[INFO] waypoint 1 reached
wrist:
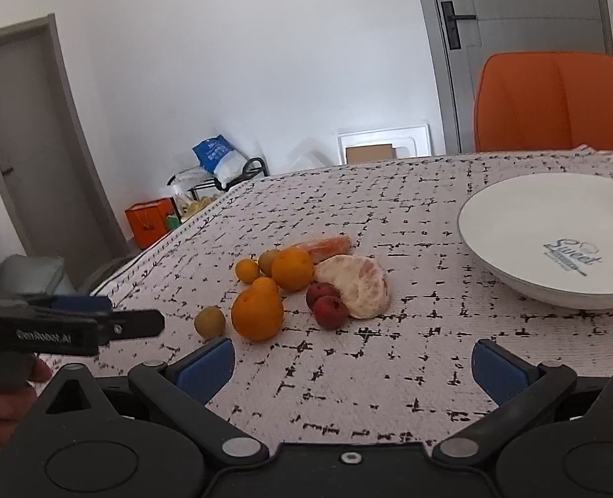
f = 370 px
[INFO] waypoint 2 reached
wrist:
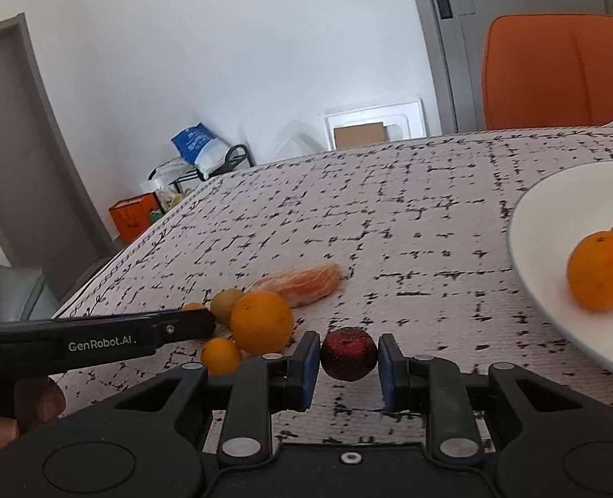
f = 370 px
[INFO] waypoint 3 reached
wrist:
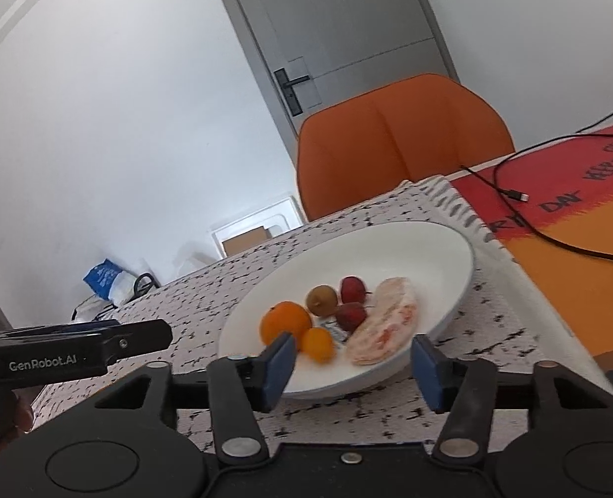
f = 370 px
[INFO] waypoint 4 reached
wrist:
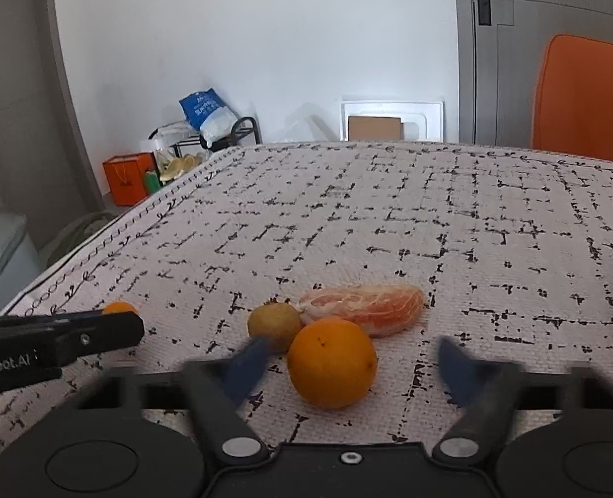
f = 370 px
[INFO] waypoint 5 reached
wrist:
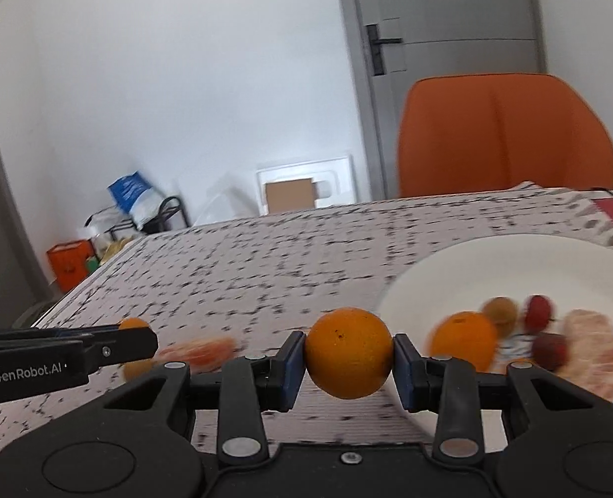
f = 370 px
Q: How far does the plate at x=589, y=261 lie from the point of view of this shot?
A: 0.213 m
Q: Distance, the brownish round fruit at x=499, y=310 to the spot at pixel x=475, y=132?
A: 0.554 m
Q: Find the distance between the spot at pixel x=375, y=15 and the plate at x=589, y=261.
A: 1.518 m
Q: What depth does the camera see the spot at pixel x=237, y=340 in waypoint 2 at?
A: 0.206 m
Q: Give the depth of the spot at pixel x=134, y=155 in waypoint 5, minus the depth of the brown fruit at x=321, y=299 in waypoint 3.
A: 1.578 m
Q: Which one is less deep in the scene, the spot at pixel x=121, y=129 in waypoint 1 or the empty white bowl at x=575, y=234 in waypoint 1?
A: the empty white bowl at x=575, y=234 in waypoint 1
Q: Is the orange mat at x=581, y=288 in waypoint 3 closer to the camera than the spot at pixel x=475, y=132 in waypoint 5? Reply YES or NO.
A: YES
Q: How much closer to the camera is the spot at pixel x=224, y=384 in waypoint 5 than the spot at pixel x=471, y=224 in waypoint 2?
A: 0.169 m
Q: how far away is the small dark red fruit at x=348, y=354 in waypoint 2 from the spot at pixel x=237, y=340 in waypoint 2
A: 0.100 m
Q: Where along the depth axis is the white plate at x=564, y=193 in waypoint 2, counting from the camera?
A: 0.199 m
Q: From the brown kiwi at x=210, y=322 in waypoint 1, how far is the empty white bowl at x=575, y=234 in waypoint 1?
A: 0.324 m
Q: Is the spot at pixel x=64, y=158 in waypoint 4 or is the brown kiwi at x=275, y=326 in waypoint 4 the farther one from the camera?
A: the spot at pixel x=64, y=158 in waypoint 4
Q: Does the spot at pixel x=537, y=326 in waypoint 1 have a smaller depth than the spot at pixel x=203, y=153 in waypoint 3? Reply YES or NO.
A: YES
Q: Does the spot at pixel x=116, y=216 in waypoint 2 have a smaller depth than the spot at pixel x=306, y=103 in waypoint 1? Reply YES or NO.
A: NO
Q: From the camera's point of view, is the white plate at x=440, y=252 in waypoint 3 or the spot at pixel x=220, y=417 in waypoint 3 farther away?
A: the white plate at x=440, y=252 in waypoint 3
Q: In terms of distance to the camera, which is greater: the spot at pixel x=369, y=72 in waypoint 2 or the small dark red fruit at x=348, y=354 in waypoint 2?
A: the spot at pixel x=369, y=72 in waypoint 2
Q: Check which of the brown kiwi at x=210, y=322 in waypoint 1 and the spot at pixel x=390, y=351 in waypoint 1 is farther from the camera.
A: the brown kiwi at x=210, y=322 in waypoint 1
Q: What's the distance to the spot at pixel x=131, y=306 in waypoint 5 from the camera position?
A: 0.367 m
